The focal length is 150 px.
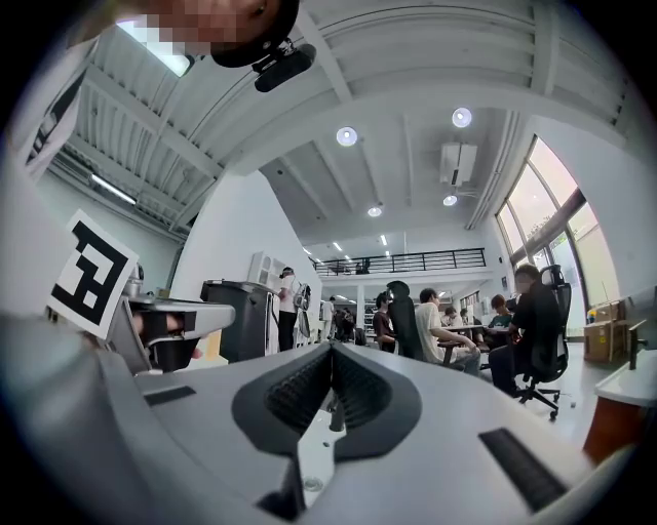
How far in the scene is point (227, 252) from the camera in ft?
7.407

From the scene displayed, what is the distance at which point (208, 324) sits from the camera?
130 millimetres

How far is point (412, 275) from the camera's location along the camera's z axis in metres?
5.886

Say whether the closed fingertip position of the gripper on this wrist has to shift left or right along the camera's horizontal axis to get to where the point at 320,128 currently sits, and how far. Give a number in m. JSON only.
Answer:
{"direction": "left", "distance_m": 0.091}

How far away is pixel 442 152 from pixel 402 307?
5.208 m

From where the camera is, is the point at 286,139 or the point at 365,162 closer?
the point at 286,139

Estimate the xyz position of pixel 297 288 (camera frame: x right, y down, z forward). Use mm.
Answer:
(-583, 387, 2577)

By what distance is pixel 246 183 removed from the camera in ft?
8.563

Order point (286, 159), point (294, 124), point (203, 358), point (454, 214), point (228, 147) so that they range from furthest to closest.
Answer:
1. point (454, 214)
2. point (286, 159)
3. point (228, 147)
4. point (294, 124)
5. point (203, 358)

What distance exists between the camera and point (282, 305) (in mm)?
2339

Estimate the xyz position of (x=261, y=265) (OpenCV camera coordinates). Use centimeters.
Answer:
(-127.7, -1.6, 266.9)

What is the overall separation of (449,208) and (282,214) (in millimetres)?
7114

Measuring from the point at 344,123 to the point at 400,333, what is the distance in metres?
1.886

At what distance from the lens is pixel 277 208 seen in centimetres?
346.4

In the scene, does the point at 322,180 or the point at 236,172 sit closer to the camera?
the point at 236,172

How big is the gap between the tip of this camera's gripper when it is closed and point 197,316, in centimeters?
12.4

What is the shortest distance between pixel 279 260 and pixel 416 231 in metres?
6.141

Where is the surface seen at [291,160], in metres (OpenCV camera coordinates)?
(-1.525, -3.985, 5.073)

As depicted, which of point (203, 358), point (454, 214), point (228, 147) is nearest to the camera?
point (203, 358)

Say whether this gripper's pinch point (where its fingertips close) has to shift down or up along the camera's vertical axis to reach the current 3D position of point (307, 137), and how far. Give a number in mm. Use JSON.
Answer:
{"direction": "up", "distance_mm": 1285}

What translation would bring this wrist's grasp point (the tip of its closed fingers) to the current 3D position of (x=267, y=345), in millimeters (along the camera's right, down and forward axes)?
(-607, 706, 1222)

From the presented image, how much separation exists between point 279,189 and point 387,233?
525.7 centimetres

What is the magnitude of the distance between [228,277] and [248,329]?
1519 millimetres

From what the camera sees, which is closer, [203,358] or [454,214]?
[203,358]

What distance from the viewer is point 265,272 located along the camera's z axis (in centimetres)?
274.6

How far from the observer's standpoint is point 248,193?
2.673 metres

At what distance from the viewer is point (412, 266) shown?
617.4 centimetres
